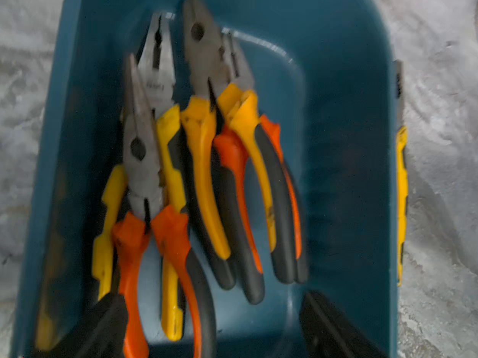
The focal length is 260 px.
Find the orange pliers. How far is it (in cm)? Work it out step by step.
Location: (221, 75)
Edge pixels: (192, 158), (280, 133)
Apparent span = √((280 − 192)² + (158 − 133)²) = 91 px
Actual span ≈ 5.8 cm
Depth = focal length × actual span / apparent span = 260 × 5.8 / 91 = 16.6 cm
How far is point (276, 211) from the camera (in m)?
0.134
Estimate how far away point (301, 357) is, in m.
0.163
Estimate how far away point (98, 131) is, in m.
0.140
